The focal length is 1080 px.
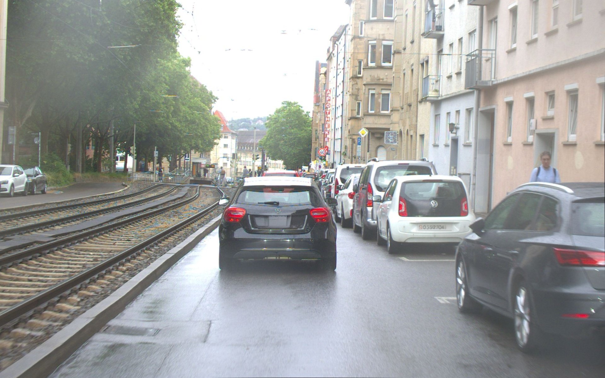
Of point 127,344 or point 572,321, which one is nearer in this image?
point 572,321

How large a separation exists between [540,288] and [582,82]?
17.1 metres

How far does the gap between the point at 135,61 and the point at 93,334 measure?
68800 millimetres

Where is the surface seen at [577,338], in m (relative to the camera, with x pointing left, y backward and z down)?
(-2.15, -8.40, 1.18)

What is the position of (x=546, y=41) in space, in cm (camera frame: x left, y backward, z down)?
(-648, -2844, -376)

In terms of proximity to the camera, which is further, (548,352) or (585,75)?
(585,75)

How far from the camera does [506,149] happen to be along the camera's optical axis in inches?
1306

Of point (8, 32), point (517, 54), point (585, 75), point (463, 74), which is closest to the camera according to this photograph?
point (585, 75)

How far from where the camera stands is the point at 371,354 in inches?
355

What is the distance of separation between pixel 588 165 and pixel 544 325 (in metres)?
16.0

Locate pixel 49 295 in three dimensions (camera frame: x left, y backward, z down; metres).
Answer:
(3.03, -13.02, 1.32)

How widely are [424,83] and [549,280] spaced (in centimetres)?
4631

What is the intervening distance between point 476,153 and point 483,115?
1.39m

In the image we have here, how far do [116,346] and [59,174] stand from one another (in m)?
61.0

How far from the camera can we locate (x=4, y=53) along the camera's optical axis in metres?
61.8

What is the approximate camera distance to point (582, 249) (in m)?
8.36

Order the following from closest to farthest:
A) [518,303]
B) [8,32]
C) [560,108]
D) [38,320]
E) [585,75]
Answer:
[518,303]
[38,320]
[585,75]
[560,108]
[8,32]

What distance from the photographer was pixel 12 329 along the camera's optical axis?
983 cm

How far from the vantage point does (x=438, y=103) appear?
49226mm

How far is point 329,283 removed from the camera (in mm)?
14676

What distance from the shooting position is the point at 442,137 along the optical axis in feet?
155

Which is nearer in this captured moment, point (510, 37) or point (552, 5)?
point (552, 5)

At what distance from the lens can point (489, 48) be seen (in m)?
36.1
